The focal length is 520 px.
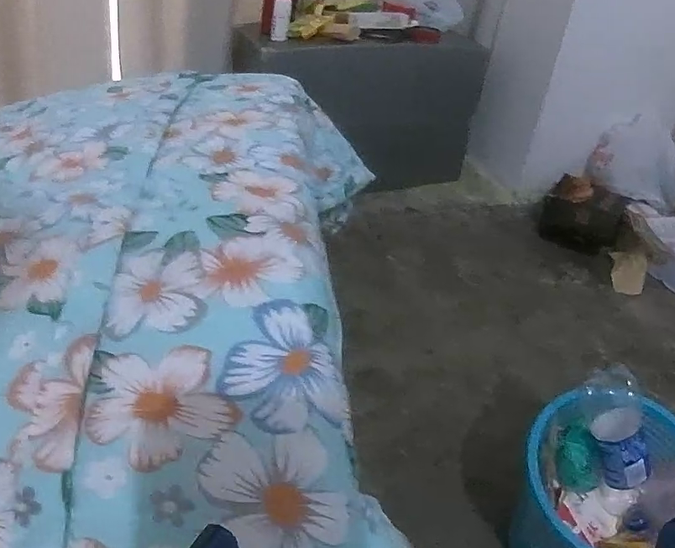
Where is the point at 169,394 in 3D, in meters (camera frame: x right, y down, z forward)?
(-0.077, 0.050, 0.222)

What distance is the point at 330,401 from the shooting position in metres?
0.235

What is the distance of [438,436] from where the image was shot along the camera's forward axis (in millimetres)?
775

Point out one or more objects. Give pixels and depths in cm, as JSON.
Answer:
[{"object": "blue trash basket", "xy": [538, 545], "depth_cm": 50.9}, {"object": "grey cabinet", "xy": [383, 84], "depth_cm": 115.2}]

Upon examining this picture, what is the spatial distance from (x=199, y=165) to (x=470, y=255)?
0.862 m

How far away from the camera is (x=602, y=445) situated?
0.495 metres

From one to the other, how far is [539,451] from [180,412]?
0.449m

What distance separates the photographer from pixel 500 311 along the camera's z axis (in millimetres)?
1014

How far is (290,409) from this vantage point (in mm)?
220

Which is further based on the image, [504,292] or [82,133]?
[504,292]

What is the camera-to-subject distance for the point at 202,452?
0.654ft

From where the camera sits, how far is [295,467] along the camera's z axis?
0.199 meters

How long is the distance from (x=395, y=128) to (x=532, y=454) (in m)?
0.926

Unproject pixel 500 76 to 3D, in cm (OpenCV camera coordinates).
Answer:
(42.3, -57.2, 134.3)

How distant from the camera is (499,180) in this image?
4.675 feet

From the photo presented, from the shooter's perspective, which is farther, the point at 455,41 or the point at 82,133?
the point at 455,41

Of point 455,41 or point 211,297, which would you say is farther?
point 455,41

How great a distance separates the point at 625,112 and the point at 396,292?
0.896m
